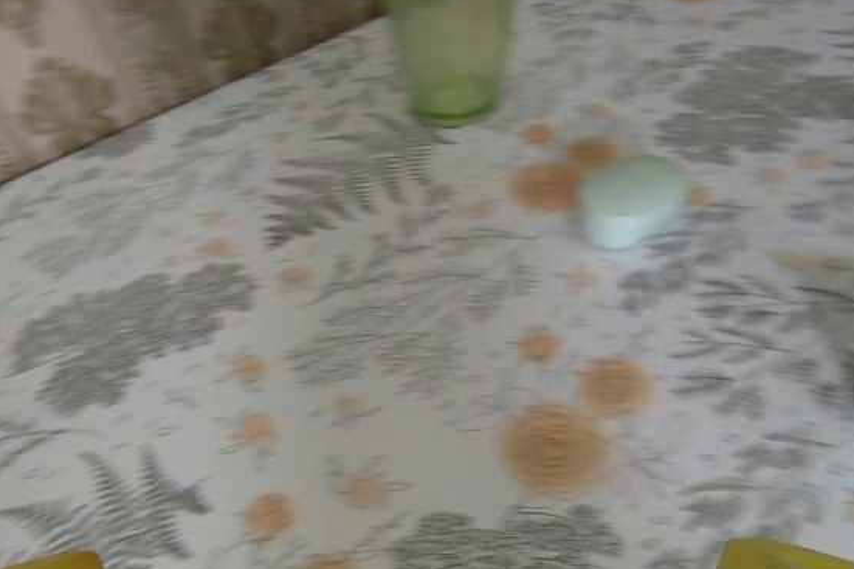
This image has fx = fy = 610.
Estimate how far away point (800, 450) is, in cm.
23.1
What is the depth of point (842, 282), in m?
0.280
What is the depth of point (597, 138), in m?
0.374
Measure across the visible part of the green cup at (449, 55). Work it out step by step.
Real size ≈ 6.6 cm
Edge pixels: (402, 55), (507, 55)
Size in pixels = 507 − 402 = 105 px
